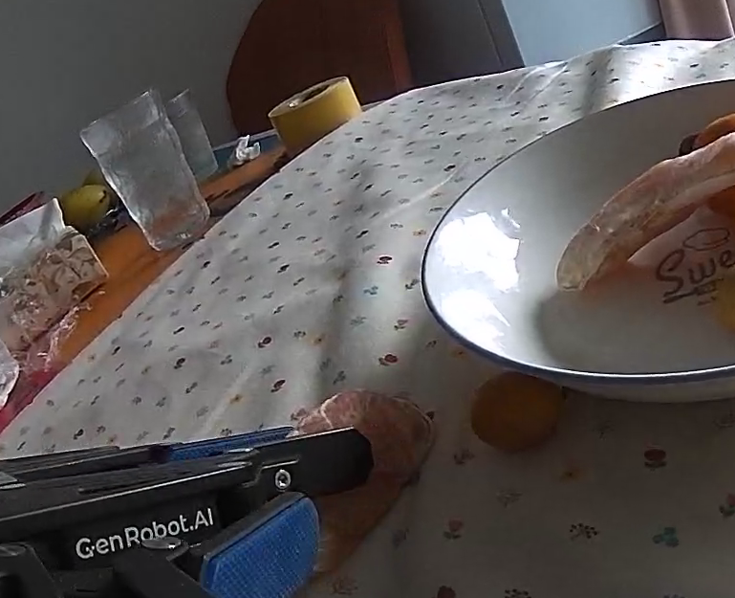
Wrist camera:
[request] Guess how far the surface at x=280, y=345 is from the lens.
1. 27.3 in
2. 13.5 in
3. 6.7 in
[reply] 2
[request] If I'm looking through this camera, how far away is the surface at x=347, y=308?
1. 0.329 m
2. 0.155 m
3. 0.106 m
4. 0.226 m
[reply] 1
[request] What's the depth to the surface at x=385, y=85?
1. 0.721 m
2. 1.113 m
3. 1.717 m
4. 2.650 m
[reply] 2
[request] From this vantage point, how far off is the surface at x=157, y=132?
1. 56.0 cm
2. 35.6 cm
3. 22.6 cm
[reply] 1
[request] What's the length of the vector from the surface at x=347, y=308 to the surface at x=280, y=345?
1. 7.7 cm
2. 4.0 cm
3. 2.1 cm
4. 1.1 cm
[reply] 2
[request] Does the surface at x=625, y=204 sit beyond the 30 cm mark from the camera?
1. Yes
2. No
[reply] 2
